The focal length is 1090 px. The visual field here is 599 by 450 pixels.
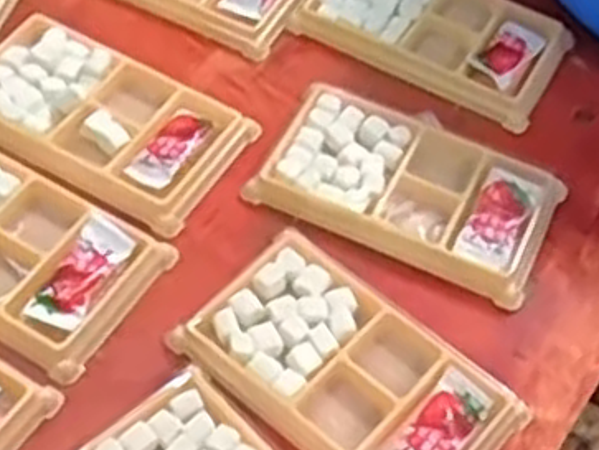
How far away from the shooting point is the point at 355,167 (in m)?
0.527

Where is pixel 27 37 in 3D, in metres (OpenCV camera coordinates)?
(-0.139, -0.096, 0.563)

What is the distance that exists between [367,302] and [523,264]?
7.7 cm

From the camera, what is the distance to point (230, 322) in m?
0.472

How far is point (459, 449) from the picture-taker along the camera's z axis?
0.442 m

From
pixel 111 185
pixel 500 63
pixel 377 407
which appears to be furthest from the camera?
pixel 500 63

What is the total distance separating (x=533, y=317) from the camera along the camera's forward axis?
49.3cm

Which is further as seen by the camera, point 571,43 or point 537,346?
point 571,43

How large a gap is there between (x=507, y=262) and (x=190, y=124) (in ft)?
0.545

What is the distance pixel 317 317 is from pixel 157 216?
0.092m

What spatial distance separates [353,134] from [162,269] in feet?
0.384

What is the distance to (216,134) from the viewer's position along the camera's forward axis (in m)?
0.536

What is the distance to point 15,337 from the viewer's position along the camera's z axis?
46.7cm

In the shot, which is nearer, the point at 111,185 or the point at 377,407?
the point at 377,407

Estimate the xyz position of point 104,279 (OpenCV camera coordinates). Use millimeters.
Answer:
(-85, 24, 482)

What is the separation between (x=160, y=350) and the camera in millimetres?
475

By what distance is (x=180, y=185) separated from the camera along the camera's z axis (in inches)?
20.29

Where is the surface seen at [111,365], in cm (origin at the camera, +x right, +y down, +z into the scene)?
(-8.1, 6.0, 47.1)

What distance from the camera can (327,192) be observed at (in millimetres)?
516

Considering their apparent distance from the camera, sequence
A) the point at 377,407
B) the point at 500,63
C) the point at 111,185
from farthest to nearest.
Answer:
1. the point at 500,63
2. the point at 111,185
3. the point at 377,407

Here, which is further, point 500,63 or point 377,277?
point 500,63

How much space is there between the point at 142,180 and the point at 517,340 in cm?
18.8

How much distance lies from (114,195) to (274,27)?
0.136m
